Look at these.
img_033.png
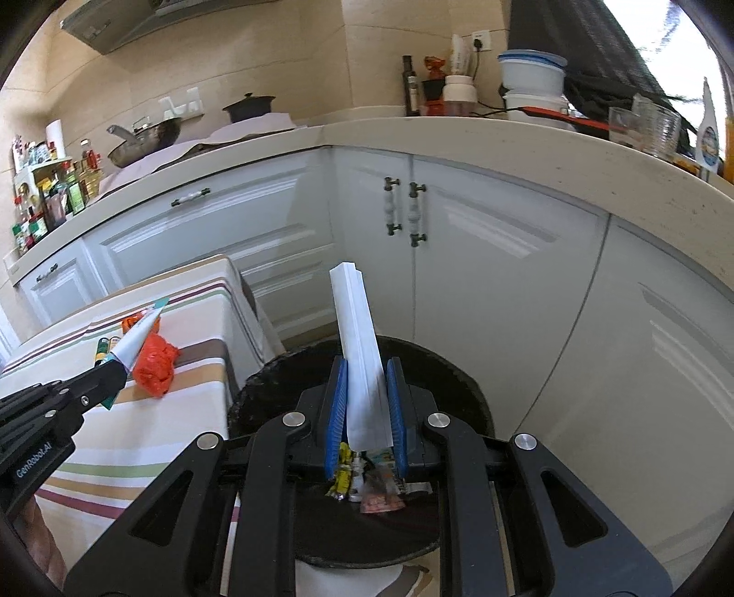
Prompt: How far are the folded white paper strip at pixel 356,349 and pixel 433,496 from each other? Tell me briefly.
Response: Somewhere around 307 millimeters.

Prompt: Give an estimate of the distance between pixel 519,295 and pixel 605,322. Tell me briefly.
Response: About 130 millimeters.

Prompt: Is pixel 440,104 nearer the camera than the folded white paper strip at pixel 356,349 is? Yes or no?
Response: no

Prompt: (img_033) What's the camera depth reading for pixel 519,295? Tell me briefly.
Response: Somewhere near 336 millimeters.

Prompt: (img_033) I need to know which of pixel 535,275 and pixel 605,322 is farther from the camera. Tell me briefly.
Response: My answer is pixel 535,275.

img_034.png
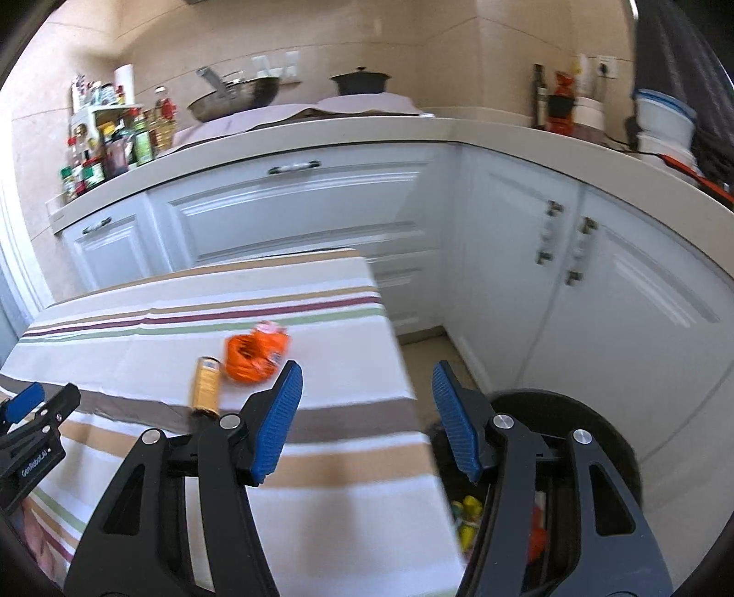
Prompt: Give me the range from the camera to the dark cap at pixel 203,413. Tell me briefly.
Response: It's roughly 160 millimeters from the lens.

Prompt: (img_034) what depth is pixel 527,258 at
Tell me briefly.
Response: It's about 495 millimeters away.

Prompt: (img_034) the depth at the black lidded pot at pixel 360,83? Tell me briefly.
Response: Roughly 697 millimeters.

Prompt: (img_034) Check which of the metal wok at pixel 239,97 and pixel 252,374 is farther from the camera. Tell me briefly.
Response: My answer is the metal wok at pixel 239,97.

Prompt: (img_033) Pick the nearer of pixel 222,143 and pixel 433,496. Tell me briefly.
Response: Pixel 433,496 is closer.

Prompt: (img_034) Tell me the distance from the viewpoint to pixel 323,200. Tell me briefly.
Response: 653 millimeters, roughly.

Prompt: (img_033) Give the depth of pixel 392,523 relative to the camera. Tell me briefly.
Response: Its depth is about 263 millimeters.

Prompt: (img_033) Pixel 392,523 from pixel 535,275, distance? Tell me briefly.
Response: About 351 millimeters.

